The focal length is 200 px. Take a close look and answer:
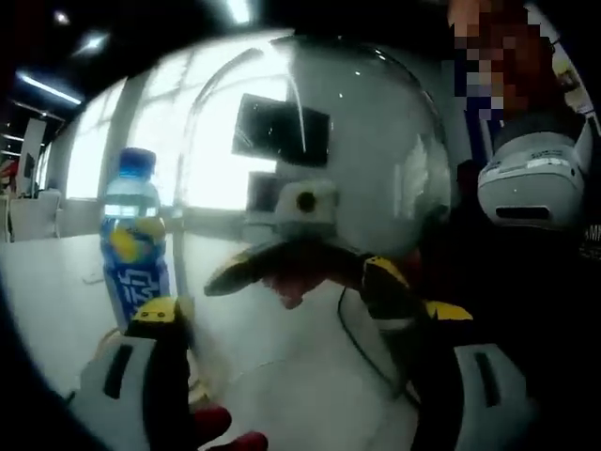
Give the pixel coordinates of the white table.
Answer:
[55, 300]

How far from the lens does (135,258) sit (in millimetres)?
111

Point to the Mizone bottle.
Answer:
[134, 235]

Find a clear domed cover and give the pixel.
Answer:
(375,160)
